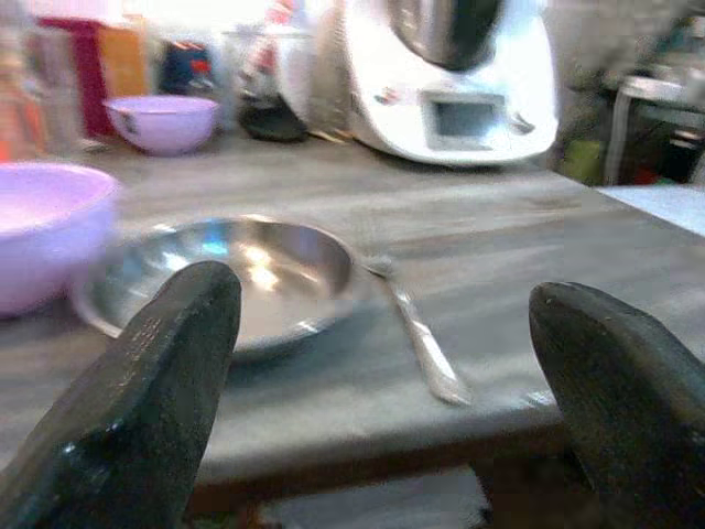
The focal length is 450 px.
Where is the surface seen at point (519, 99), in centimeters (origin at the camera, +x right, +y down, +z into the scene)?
(22.4, -22.7, 61.8)

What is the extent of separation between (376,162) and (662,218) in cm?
35.1

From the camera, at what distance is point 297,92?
0.726 metres

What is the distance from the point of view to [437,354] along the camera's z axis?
0.254 metres

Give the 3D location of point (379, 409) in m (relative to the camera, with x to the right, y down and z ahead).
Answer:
(0.011, 0.071, 0.217)

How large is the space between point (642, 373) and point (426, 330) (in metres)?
0.208

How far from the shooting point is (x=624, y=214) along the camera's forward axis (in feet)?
1.595

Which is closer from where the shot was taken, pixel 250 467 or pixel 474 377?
pixel 250 467

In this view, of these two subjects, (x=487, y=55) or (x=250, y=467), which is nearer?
(x=250, y=467)

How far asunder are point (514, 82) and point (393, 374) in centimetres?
53.6

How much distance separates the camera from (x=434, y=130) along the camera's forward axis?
584 millimetres

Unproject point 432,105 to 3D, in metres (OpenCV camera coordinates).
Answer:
(0.099, -0.209, 0.592)

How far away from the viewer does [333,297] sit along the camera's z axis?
0.282 meters

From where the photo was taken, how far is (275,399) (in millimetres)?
219

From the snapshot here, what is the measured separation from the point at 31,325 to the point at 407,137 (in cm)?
45.3

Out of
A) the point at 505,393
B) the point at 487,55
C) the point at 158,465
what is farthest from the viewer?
the point at 487,55

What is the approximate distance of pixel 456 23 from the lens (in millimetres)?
573

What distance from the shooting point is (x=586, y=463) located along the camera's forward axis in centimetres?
8.0

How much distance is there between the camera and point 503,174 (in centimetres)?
60.4

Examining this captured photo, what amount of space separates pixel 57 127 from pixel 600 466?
1.666 feet

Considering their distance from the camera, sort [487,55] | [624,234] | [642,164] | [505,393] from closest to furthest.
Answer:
[505,393], [624,234], [487,55], [642,164]

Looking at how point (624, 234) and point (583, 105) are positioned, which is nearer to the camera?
point (624, 234)
